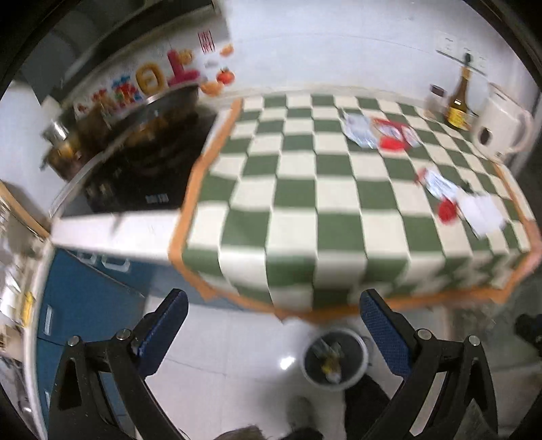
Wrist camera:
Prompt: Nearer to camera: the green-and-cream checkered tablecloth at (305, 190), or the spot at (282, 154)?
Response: green-and-cream checkered tablecloth at (305, 190)

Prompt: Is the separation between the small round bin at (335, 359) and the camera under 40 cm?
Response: No

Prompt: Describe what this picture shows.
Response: A wide-angle view of a kitchen shows dark gripper fingers in front of a table with a green and white checkered top, with a stove and dark pans on the left and a small round bin on the floor.

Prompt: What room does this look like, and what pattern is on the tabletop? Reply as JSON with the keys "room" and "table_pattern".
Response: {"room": "kitchen", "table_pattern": "checkered"}

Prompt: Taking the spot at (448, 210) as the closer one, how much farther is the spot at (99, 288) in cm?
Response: 39.7

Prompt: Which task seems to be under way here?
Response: Unclear; possibly tidying up the kitchen

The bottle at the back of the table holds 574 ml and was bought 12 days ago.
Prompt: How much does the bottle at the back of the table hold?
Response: 574 ml

